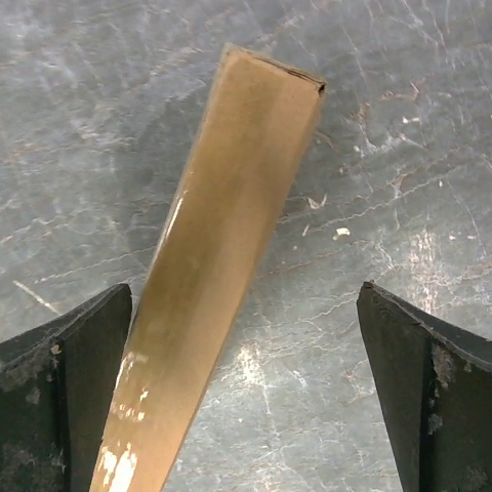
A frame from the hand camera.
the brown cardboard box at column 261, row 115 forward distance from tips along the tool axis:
1 inch
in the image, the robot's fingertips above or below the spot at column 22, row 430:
above
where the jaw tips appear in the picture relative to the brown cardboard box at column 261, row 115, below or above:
below
